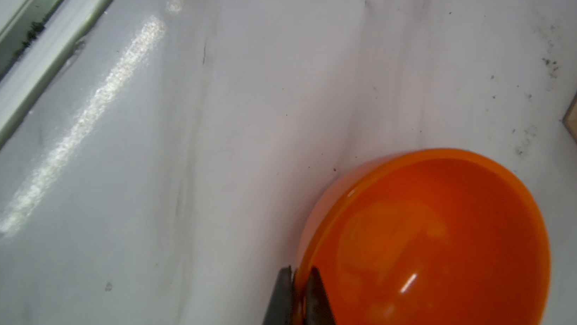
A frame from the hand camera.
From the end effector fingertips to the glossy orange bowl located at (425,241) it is 8 centimeters.
